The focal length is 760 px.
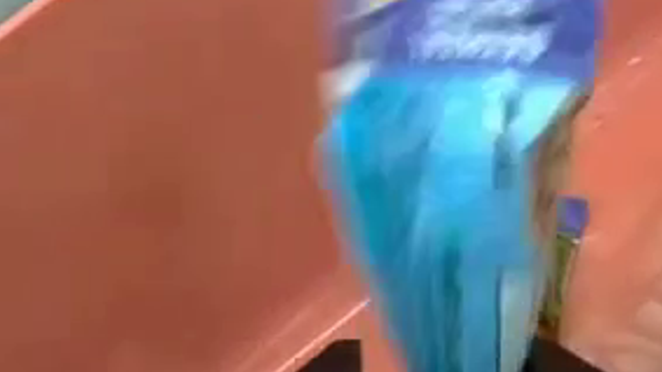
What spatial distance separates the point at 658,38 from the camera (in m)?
0.216

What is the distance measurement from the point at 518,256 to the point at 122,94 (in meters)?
0.122

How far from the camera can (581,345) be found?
19.3cm

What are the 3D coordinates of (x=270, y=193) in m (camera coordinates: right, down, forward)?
(-0.017, 0.002, 0.223)

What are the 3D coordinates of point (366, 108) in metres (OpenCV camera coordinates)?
(0.004, -0.009, 0.089)

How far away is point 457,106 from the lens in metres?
0.085

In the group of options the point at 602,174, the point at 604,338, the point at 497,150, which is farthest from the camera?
the point at 602,174

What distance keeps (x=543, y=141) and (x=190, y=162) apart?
13.2 centimetres

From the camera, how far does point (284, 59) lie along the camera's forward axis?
20.7 cm

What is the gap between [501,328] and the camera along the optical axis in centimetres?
8.9

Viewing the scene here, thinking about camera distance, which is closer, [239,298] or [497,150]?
[497,150]

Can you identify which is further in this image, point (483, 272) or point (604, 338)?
point (604, 338)

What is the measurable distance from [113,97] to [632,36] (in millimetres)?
144

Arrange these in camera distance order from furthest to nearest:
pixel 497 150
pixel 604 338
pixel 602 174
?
pixel 602 174 > pixel 604 338 > pixel 497 150

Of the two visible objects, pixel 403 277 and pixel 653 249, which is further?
pixel 653 249

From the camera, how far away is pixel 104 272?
0.198 m

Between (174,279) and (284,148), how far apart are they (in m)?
0.048

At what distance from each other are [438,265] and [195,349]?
151 mm

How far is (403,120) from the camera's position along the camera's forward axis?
0.087 meters

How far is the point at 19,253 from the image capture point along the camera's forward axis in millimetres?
180

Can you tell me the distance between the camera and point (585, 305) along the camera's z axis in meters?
0.197

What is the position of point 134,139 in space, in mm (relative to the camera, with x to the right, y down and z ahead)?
(-48, -11, 189)

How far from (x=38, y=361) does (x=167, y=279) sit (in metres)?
0.039
